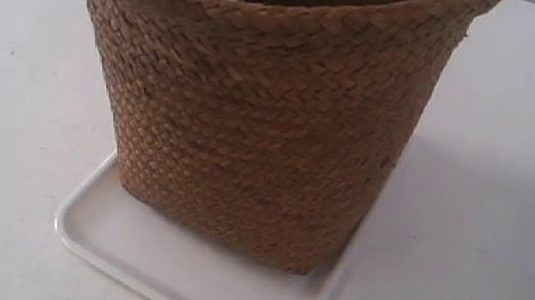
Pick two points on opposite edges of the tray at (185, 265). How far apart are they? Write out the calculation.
Actual span ≈ 21.0 cm
Opposite edges: (57, 212), (339, 295)
Span in pixels = sqrt((339 - 57)^2 + (295 - 212)^2) = 294 px
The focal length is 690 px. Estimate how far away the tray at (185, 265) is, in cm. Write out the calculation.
Depth = focal length * actual span / span in pixels = 690 * 21.0 / 294 = 49.3 cm
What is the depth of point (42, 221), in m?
0.499
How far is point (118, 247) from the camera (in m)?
0.490
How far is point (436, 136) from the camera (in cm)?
58.6
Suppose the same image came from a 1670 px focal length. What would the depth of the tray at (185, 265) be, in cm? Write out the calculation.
Depth = focal length * actual span / span in pixels = 1670 * 21.0 / 294 = 119.3 cm
